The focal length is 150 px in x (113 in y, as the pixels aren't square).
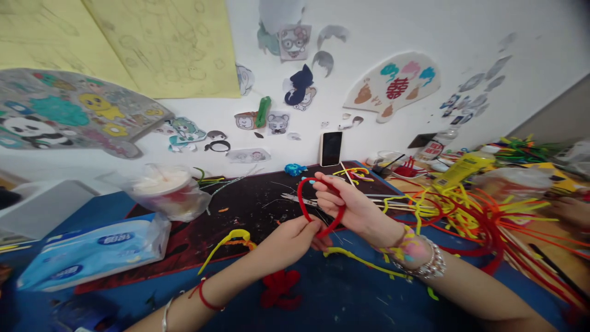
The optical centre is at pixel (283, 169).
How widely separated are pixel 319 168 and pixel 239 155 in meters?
0.287

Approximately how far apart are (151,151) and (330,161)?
0.599 meters

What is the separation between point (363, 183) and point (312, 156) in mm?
208

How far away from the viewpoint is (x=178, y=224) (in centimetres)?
32.5

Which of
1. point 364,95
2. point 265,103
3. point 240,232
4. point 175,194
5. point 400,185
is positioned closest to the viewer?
point 175,194

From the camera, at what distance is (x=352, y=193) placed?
20.3cm

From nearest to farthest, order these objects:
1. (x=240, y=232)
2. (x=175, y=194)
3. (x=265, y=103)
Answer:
(x=175, y=194) → (x=240, y=232) → (x=265, y=103)

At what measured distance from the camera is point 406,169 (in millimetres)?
556

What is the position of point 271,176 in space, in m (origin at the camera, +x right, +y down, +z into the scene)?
(-0.043, 0.032, 0.514)

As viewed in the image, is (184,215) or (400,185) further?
(400,185)

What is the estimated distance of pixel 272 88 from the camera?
350 mm

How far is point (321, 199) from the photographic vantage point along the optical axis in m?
0.221

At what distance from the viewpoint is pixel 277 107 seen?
1.272 ft

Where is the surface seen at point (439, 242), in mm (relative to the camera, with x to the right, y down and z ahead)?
(345, 213, 323)

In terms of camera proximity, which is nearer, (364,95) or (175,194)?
(175,194)

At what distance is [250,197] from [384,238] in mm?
312

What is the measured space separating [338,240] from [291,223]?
0.571 feet

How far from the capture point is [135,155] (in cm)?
39.3

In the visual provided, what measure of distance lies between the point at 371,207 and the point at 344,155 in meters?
0.428

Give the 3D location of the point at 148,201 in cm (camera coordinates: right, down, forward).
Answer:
(-24.7, 7.7, 26.6)

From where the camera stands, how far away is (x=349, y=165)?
55.3 cm

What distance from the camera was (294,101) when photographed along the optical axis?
1.273 ft
